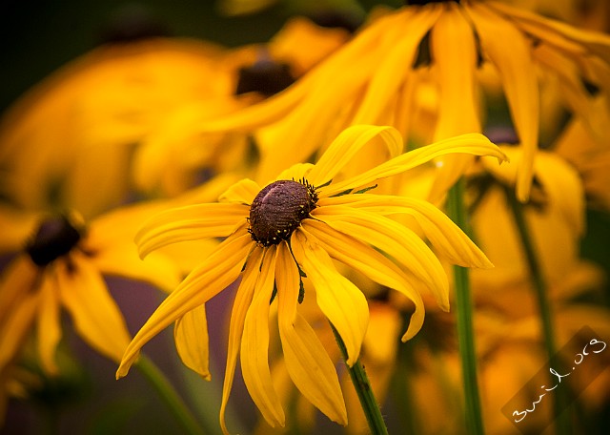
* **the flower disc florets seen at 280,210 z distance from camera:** 21.8 cm.
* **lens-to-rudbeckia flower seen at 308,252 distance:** 21.5 cm.
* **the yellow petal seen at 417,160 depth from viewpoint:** 21.6 cm.
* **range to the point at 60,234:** 29.0 cm.
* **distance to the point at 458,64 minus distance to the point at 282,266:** 3.4 cm.
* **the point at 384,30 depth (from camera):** 27.0 cm.
